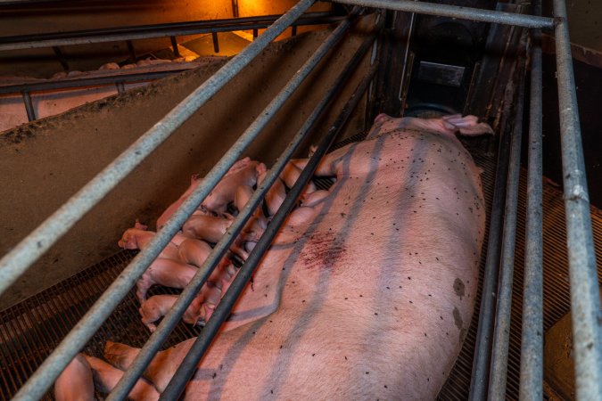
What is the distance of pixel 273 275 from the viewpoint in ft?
6.57

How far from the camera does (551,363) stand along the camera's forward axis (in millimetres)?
2268

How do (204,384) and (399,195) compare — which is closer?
(204,384)

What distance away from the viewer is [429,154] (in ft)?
7.86

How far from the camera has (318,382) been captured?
4.93ft

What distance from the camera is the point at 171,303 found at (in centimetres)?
217

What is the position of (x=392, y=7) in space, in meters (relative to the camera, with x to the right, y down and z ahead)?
(0.45, -0.94, 1.98)

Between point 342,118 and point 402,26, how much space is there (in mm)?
1022

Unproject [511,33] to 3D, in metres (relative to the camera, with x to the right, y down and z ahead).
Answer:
(1.49, -1.19, 2.89)

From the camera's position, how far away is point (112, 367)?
1935mm

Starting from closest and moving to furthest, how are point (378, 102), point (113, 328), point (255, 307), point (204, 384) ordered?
point (204, 384) → point (255, 307) → point (113, 328) → point (378, 102)

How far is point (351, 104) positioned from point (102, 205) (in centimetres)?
179

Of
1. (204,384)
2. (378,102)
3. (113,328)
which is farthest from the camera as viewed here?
(378,102)

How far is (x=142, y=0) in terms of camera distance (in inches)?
213

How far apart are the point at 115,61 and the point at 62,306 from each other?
13.6 ft

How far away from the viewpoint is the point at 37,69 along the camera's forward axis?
15.8 ft

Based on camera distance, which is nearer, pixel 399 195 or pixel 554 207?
pixel 399 195

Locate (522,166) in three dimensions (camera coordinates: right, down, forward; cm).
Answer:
(203, -32, 374)

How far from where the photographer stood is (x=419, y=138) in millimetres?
2545

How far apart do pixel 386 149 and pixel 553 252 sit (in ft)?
4.86

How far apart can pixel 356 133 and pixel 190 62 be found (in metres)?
1.70

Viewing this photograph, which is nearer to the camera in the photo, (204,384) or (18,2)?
(204,384)

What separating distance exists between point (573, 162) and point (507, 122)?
2.04 metres
